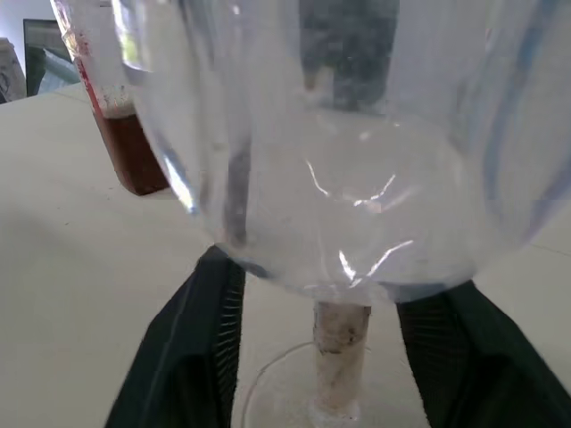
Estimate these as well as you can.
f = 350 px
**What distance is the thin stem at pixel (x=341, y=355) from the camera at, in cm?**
9.5cm

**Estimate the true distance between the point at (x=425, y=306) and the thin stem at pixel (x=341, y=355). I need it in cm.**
3.3cm

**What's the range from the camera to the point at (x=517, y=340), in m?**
0.064m

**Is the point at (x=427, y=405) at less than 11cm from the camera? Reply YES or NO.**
YES

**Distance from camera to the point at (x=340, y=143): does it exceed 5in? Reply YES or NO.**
NO

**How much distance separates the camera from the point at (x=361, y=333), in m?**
0.091m

